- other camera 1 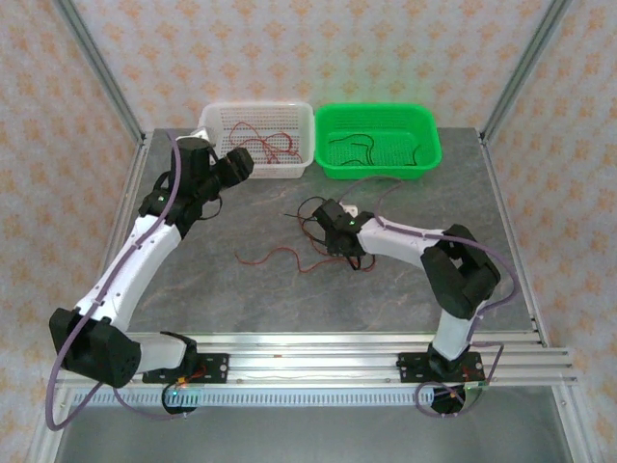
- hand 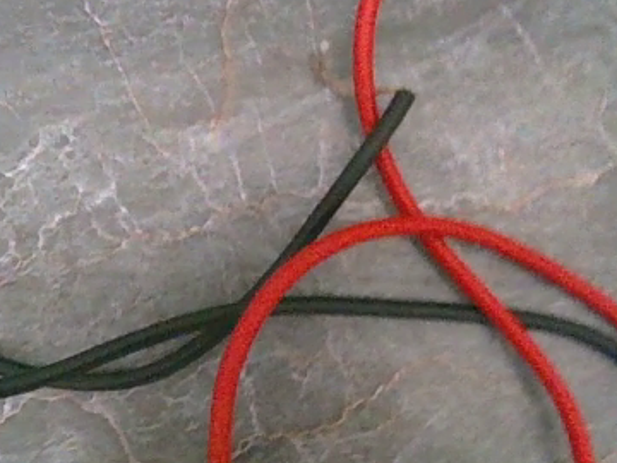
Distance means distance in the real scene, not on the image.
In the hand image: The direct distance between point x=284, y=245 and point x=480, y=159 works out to 3.7 cm.
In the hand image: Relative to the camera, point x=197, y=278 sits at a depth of 11.7 cm.
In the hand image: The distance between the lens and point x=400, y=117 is 11.4 cm.
